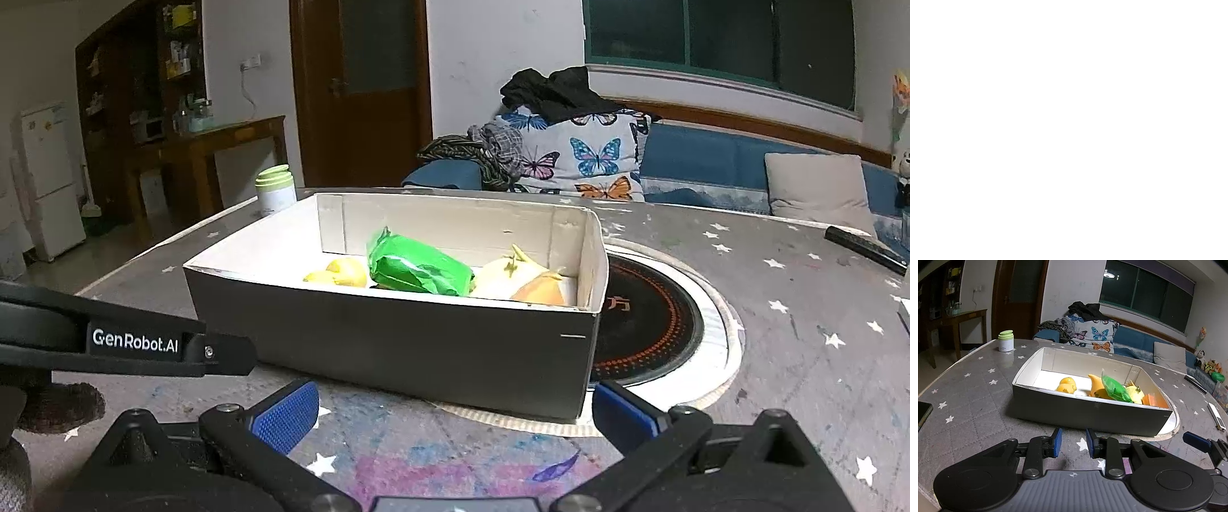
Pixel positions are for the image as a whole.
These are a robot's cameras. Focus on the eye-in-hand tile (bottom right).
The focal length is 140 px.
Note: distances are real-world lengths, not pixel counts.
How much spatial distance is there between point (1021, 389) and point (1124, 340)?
6.243ft

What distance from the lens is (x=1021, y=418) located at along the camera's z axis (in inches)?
9.44

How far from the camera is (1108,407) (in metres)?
0.209

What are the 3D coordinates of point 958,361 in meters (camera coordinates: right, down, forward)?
(-0.413, -0.126, 0.383)

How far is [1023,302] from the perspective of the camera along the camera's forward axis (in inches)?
70.78

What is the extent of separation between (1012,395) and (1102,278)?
2.043m

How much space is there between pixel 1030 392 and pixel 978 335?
2.572m

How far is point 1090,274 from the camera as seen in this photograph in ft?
4.658

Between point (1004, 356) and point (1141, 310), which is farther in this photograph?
point (1141, 310)

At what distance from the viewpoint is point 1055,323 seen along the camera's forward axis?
143.5cm

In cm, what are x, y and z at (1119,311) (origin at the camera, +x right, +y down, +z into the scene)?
(75.9, -144.5, 204.6)

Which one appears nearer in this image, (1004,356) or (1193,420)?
(1193,420)

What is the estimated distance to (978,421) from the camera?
216 millimetres

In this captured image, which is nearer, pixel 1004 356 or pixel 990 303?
pixel 1004 356

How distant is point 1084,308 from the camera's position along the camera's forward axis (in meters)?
1.512

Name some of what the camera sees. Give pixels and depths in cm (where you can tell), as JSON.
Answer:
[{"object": "green packet", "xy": [1114, 387], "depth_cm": 22.4}, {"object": "green lid", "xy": [1006, 333], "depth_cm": 45.1}, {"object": "orange cone-shaped toy", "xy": [1095, 384], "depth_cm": 29.8}, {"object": "phone", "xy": [923, 411]}]

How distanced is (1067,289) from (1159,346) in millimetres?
1515

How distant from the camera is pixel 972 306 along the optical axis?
1612 millimetres
